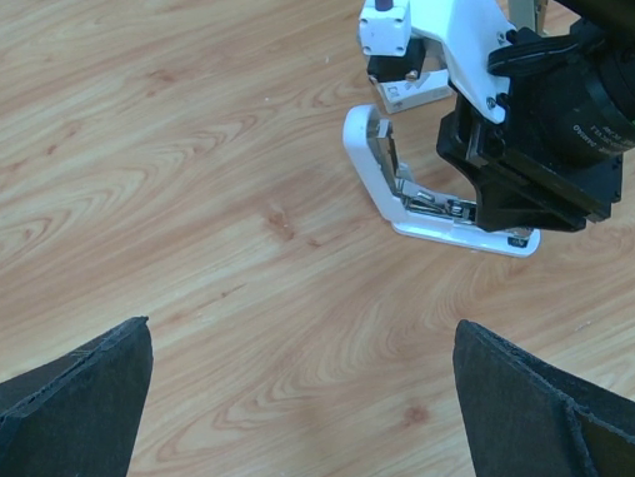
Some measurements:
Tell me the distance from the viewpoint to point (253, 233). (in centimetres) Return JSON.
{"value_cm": 41.2}
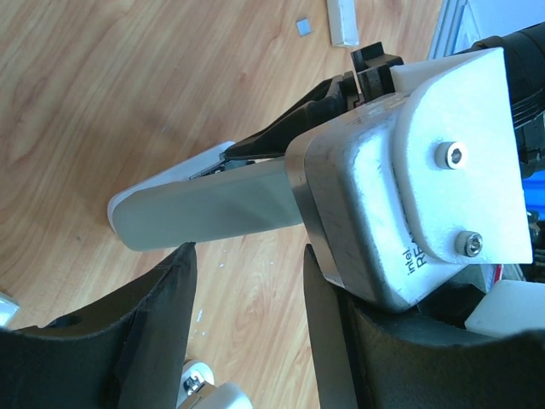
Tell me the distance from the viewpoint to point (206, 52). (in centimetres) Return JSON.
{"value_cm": 25.2}
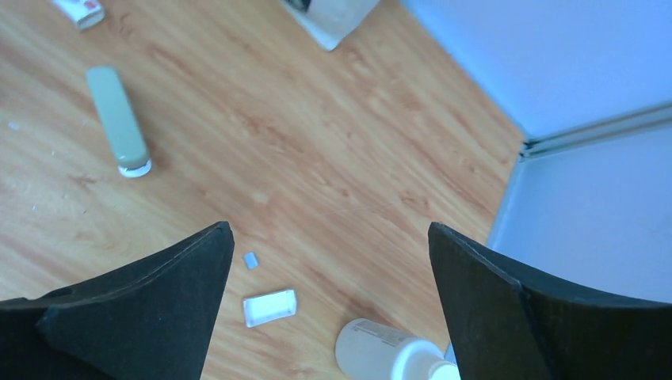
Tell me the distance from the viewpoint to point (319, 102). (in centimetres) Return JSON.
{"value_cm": 46.6}
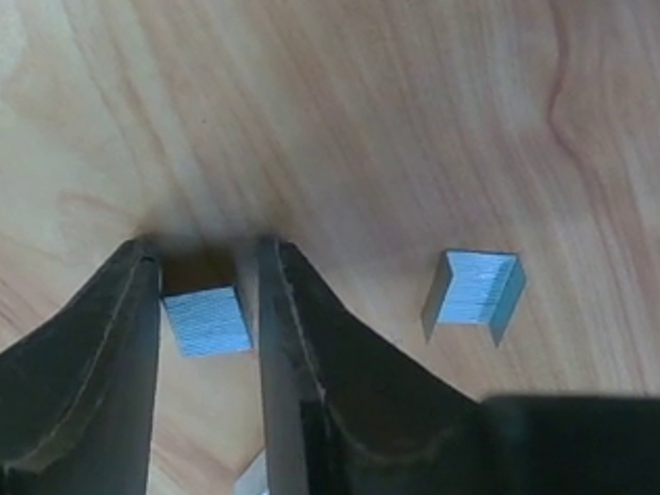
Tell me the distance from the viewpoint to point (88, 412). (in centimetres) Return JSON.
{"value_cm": 8.0}
